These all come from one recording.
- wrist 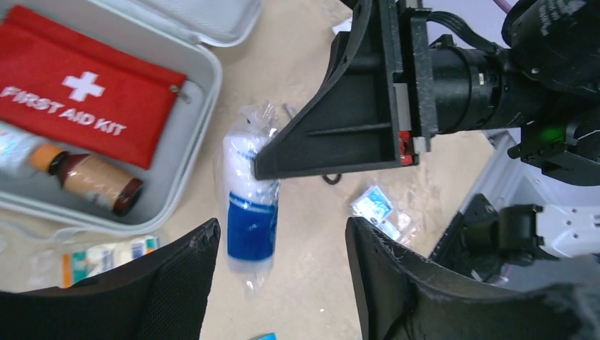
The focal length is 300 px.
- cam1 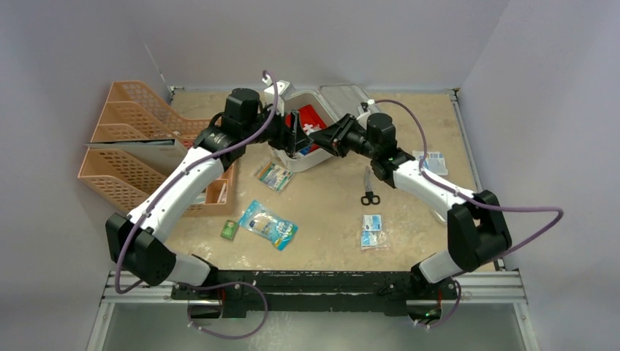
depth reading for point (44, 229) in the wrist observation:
31.7cm
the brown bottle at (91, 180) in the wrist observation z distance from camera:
30.5cm
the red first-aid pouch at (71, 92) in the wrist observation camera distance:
33.6cm
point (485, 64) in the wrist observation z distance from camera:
19.0cm
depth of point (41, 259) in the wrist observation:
30.8cm
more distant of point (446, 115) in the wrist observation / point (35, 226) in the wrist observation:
point (35, 226) in the wrist observation
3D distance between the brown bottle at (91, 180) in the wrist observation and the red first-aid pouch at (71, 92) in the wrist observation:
11.2cm
